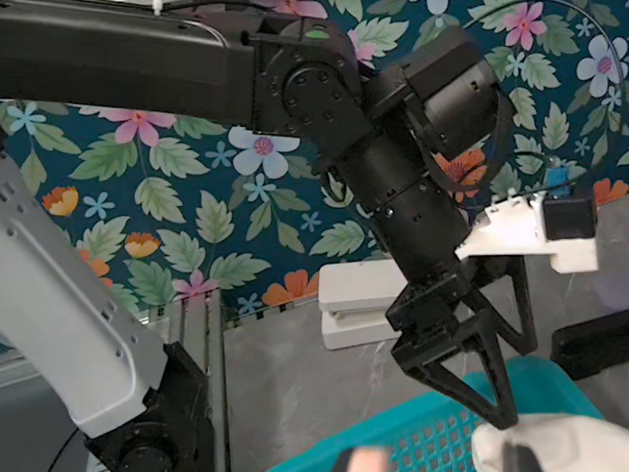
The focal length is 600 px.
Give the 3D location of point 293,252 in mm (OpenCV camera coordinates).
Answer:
(-21, 16, 860)

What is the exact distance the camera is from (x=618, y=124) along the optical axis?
85.7 centimetres

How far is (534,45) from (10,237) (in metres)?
0.656

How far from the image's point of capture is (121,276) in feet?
2.758

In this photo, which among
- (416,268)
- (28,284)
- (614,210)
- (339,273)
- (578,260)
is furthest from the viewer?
(614,210)

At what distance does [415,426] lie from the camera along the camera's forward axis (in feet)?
1.617

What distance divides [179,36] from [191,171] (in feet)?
1.472

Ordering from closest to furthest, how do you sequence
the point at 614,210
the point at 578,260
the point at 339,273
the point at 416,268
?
the point at 578,260 → the point at 416,268 → the point at 339,273 → the point at 614,210

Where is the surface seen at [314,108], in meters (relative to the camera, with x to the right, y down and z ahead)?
(0.002, -0.071, 0.352)

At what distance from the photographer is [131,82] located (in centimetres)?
35.4

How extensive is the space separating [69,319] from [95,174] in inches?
13.87

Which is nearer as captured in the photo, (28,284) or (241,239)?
(28,284)

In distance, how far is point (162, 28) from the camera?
34.5 cm

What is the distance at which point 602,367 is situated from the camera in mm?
612

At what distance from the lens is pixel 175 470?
1.682 feet

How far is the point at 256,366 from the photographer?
74.8 centimetres

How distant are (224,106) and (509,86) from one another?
0.567 metres

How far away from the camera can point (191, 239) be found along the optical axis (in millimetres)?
829

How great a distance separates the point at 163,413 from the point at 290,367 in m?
0.247

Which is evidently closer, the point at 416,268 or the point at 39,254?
the point at 416,268

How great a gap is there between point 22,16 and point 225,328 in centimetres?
53.2

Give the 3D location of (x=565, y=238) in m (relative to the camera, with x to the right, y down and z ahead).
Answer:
(0.156, 0.002, 0.352)

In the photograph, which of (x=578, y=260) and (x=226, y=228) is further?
(x=226, y=228)
